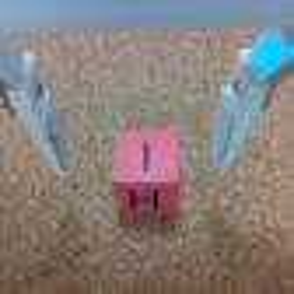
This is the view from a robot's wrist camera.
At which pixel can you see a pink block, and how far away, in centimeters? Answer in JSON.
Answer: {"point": [145, 176], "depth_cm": 19.2}
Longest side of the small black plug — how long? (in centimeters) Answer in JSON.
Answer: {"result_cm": null}
